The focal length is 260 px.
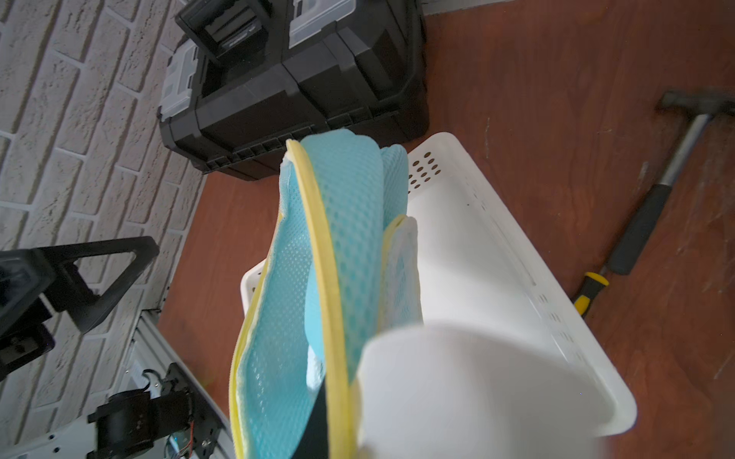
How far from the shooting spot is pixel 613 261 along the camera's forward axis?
23.1 centimetres

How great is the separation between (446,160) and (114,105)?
68.5cm

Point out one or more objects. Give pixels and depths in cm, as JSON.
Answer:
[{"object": "hammer", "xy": [656, 191], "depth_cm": 22.7}]

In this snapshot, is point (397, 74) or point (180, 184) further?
point (180, 184)

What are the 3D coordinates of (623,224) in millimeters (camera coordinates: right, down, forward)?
(255, 0, 243)

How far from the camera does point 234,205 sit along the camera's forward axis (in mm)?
560

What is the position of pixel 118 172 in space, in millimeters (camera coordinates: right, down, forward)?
(-526, -109, 574)

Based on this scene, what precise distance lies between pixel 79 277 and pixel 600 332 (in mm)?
454

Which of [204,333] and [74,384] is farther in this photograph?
[74,384]

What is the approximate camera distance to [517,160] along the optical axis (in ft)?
0.98

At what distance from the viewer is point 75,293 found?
0.662 ft

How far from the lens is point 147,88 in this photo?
58.4 centimetres

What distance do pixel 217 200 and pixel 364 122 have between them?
17.13 inches

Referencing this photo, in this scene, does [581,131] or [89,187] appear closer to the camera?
[581,131]

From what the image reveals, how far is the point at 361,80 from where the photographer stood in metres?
0.26

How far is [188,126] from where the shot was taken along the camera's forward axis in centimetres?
36.8

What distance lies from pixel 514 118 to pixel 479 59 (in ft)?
0.32

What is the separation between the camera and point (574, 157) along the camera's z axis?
0.27 m
